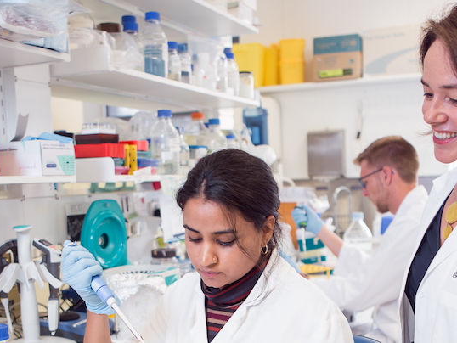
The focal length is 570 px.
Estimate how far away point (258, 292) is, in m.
1.140
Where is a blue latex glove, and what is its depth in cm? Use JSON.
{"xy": [82, 276], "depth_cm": 105.6}
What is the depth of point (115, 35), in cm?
164.3
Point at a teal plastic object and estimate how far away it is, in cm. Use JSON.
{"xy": [105, 233], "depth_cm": 174.1}
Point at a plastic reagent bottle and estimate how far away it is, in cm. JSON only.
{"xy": [155, 46], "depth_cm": 172.6}
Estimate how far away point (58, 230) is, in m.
1.686
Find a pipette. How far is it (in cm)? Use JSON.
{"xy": [54, 272], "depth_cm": 130.9}
